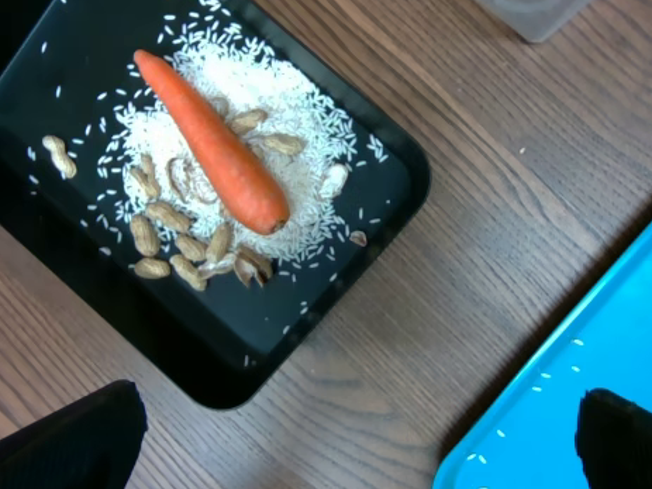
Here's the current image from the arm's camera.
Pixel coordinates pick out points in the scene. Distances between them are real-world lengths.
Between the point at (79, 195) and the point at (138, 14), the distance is 4.6 in.
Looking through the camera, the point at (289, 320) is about 11.2 in away.
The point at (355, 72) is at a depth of 10.5 in.
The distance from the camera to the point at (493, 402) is 10.1 in.
